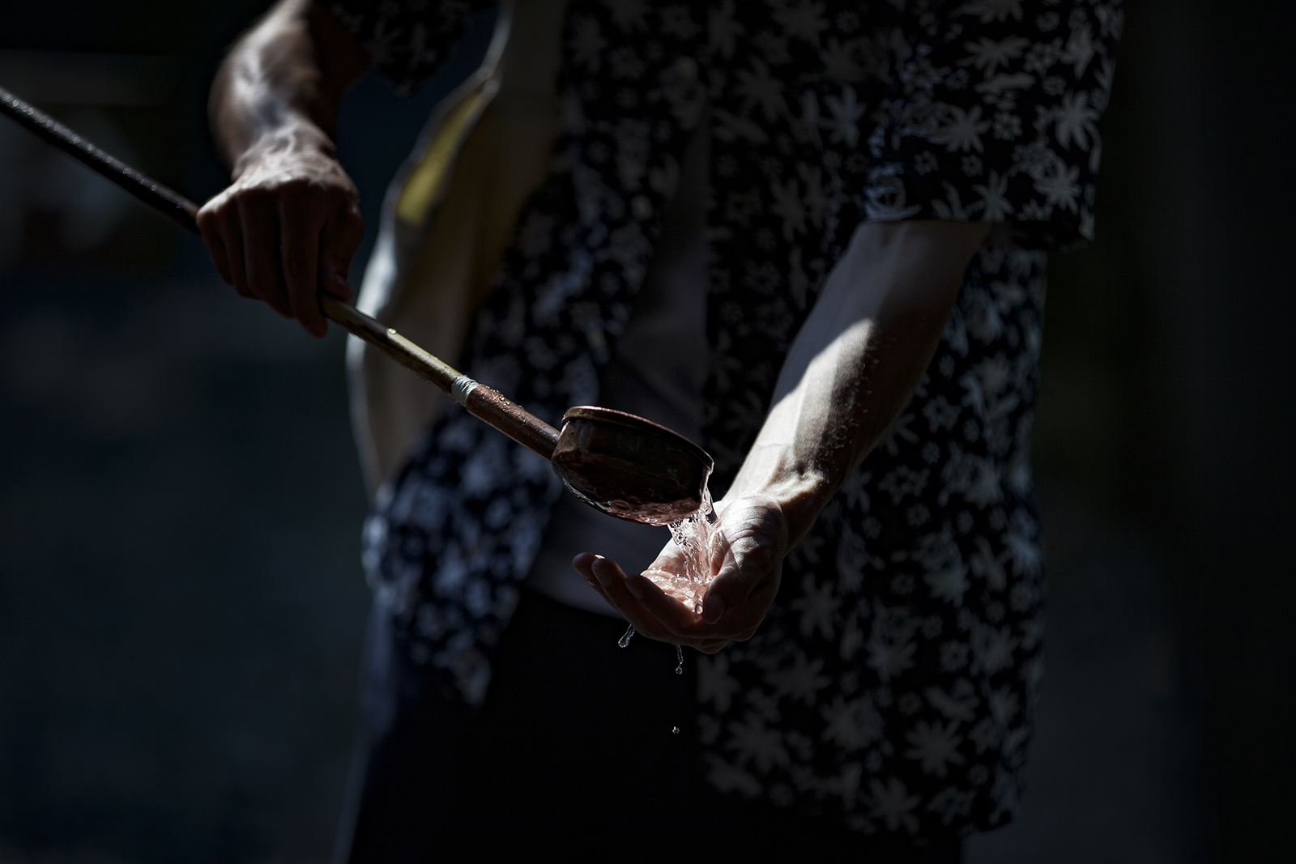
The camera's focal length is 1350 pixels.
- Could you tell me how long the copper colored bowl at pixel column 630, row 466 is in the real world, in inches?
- Looks like 3.7 inches.
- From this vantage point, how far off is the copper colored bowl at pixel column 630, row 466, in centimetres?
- Depth: 83.3 centimetres.
